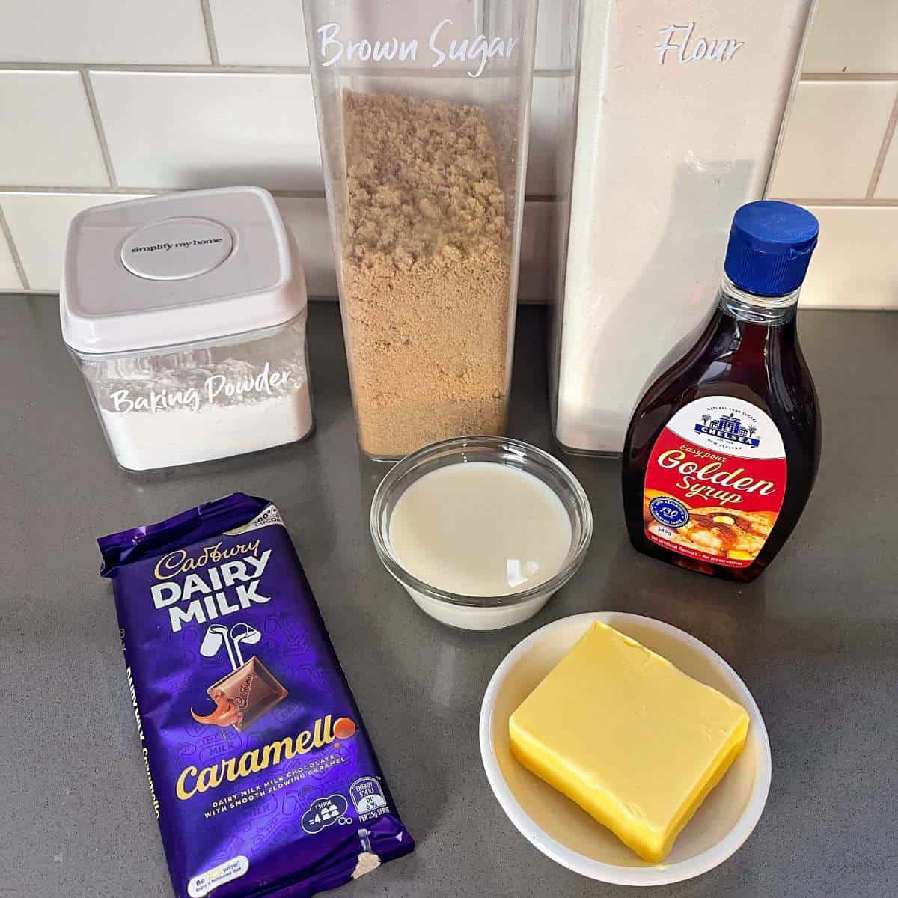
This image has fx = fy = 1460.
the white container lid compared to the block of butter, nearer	The block of butter.
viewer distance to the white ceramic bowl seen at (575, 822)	603 millimetres.
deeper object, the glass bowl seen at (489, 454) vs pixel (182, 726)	The glass bowl seen at (489, 454).
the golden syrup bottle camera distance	641 millimetres.
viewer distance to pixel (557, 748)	598 millimetres.
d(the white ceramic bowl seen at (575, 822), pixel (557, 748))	33 millimetres.
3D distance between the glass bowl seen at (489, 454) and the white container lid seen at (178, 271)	177 millimetres.
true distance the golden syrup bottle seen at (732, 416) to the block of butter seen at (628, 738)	148 millimetres.
